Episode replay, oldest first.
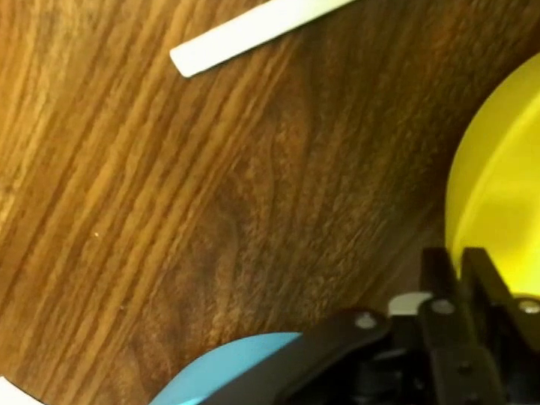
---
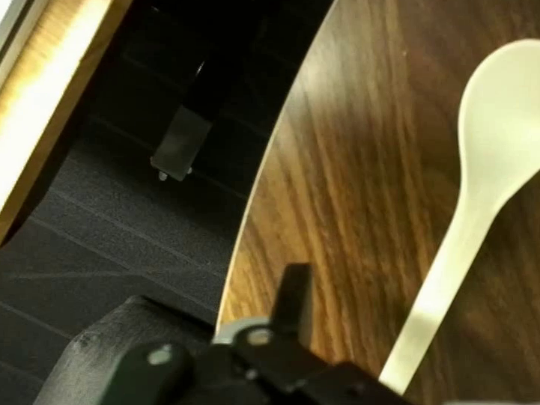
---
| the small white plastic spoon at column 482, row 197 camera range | 17 cm |
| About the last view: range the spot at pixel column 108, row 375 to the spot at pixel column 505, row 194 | 91 cm |
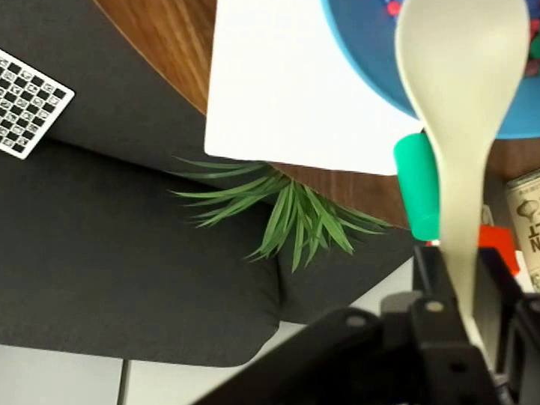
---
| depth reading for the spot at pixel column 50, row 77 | 113 cm |
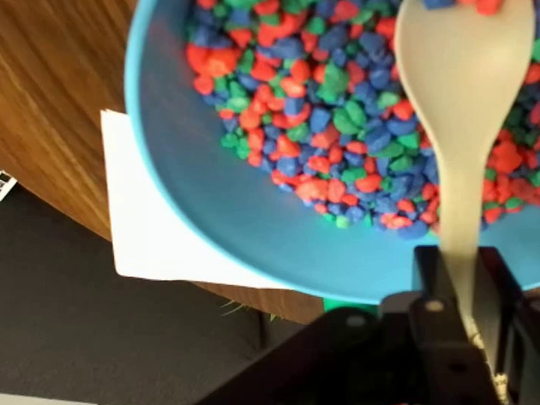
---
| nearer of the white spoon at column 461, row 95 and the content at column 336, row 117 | the white spoon |
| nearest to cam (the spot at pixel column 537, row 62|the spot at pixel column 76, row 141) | the spot at pixel column 537, row 62 |
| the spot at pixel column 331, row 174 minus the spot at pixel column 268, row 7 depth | 7 cm |
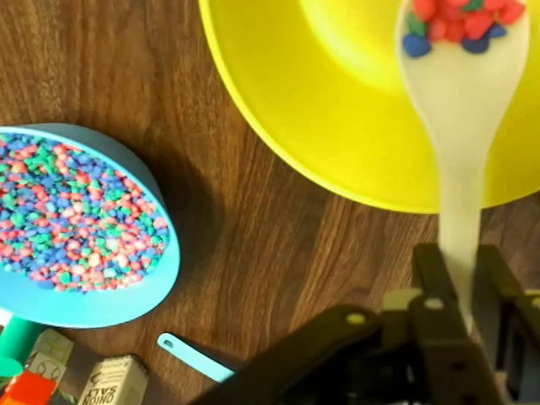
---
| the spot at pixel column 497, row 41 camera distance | 15 cm |
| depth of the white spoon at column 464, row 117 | 15 cm |
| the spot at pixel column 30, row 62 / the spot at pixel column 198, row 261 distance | 20 cm |
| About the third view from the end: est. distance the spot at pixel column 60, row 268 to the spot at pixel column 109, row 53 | 43 cm |
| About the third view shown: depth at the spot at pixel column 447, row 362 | 9 cm |
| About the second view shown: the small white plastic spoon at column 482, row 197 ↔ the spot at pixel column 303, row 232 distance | 6 cm |
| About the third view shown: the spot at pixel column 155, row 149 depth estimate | 129 cm |
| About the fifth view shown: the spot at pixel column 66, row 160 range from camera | 39 cm |
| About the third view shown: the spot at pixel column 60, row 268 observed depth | 116 cm |
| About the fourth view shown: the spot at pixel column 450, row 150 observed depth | 15 cm |
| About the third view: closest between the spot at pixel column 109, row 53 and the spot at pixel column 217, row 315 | the spot at pixel column 109, row 53 |
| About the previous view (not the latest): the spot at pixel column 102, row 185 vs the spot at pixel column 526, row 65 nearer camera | the spot at pixel column 526, row 65 |
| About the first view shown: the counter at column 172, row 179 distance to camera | 23 cm |
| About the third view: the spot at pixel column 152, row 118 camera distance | 122 cm |
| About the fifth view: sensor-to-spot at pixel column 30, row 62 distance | 41 cm |
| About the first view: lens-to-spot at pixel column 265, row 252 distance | 24 cm |
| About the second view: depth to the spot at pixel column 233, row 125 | 122 cm |
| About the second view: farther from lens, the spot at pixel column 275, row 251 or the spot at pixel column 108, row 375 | the spot at pixel column 108, row 375 |
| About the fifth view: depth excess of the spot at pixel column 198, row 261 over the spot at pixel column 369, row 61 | 25 cm |
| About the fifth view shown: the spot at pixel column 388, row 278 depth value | 49 cm |
